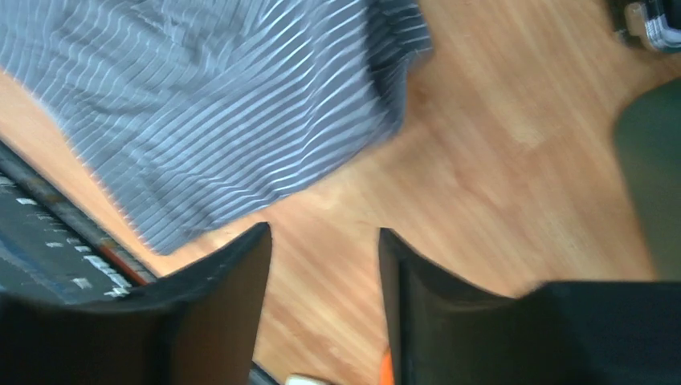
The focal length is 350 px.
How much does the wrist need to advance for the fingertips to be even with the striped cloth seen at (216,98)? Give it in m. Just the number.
0.108
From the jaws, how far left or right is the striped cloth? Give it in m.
left: 0.073
